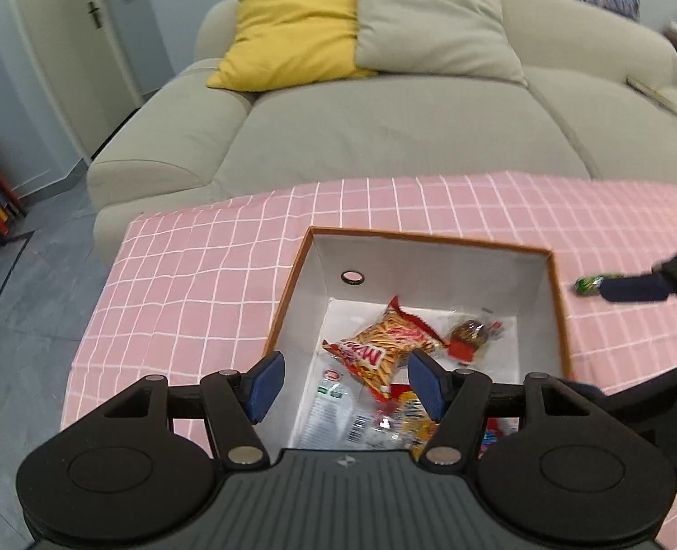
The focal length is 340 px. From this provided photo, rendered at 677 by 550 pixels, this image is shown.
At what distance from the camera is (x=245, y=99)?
740mm

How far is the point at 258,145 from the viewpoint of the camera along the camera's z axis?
60.4 cm

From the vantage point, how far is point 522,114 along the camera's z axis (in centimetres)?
57.0

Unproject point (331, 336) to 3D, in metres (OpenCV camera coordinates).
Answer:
(-0.007, 0.063, 0.340)

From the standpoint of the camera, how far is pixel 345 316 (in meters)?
0.352

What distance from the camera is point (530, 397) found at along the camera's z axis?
0.250 ft

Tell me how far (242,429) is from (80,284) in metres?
1.349

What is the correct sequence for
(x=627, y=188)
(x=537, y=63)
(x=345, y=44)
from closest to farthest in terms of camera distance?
(x=627, y=188), (x=345, y=44), (x=537, y=63)

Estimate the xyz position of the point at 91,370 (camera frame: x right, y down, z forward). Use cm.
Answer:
(-32.1, 12.3, 33.9)

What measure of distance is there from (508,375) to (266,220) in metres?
0.356

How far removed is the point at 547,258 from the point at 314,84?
68.1 centimetres

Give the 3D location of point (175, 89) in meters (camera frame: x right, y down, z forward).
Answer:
(-0.423, -0.479, 0.701)

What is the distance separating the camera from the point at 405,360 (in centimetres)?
27.8

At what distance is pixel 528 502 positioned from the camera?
40mm

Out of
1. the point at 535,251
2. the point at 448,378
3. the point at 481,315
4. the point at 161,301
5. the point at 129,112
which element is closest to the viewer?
the point at 448,378

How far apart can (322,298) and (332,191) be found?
0.668 feet

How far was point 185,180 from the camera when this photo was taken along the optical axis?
56.3 centimetres

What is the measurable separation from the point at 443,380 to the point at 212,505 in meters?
0.080

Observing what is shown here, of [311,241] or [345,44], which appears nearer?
[311,241]

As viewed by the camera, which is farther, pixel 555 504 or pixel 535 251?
pixel 535 251

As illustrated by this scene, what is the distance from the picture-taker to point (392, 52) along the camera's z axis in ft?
2.094

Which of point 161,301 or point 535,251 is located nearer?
point 535,251

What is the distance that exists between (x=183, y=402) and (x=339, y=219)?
0.371 m
